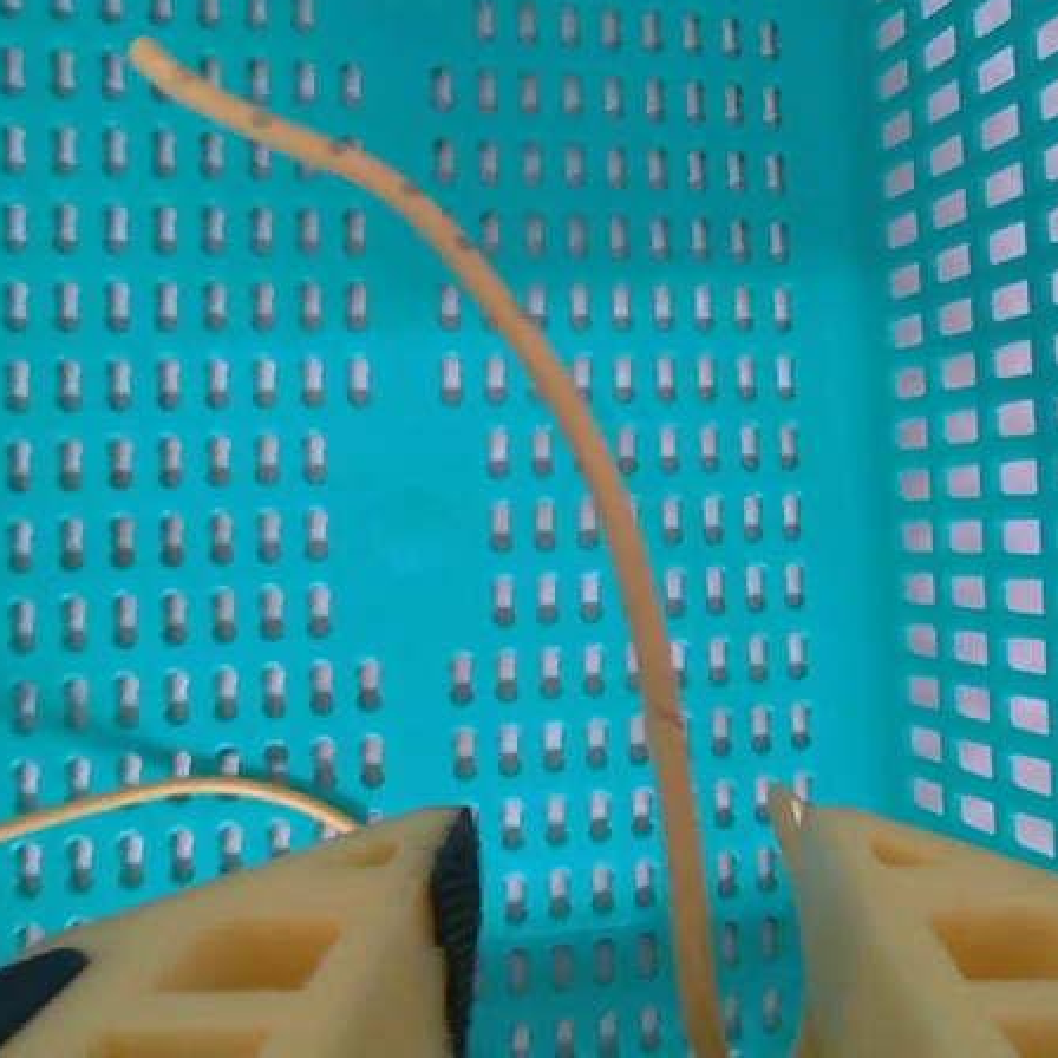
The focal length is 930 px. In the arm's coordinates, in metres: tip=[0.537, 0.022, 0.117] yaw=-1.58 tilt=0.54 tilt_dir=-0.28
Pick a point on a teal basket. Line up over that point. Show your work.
Teal basket: pixel (1056, 397)
Going straight down, the gripper lands at: (554, 708)
Offset right in the image ≈ 0.081 m
Offset up in the image ≈ 0.057 m
Image right, in the arm's axes = (cos(yaw), sin(yaw)) = (cos(-1.58), sin(-1.58)) = (-0.009, -1.000)
Image up, in the arm's axes = (-sin(yaw), cos(yaw)) = (1.000, -0.009)
Move = offset right · image right + offset up · image up = 0.081 · (-0.009, -1.000) + 0.057 · (1.000, -0.009) = (0.056, -0.082) m
Goal = tip + move = (0.537, 0.022) + (0.056, -0.082) = (0.593, -0.060) m
Length of the move = √(0.056² + (-0.082)²) = 0.099 m
Lined up already (within 0.02 m)? 0.099 ≥ 0.02, so no
